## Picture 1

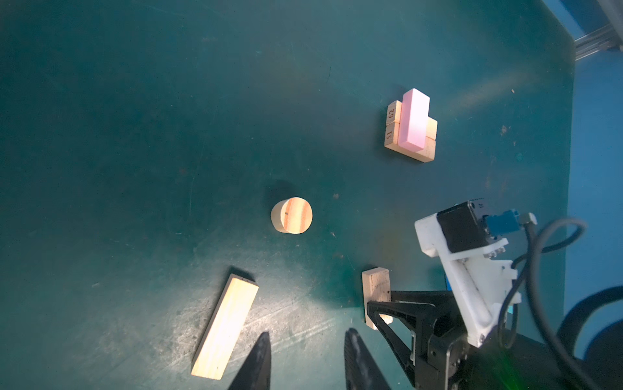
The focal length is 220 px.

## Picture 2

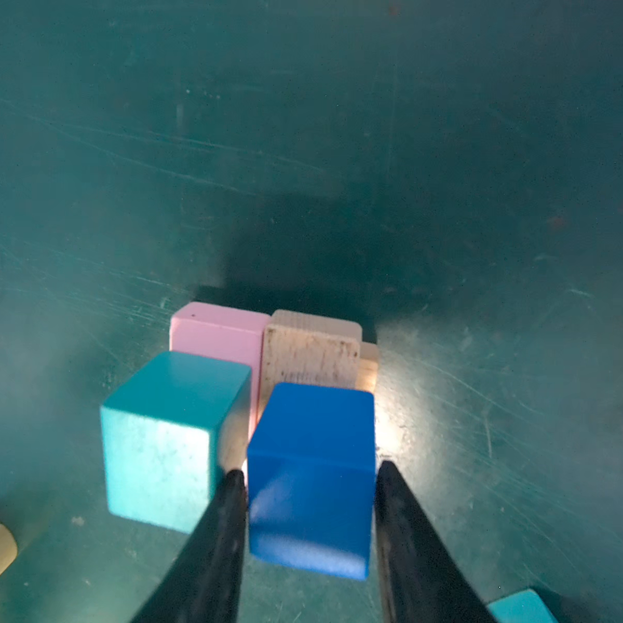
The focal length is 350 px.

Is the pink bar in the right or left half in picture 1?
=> right
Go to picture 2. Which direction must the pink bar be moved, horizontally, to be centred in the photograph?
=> right
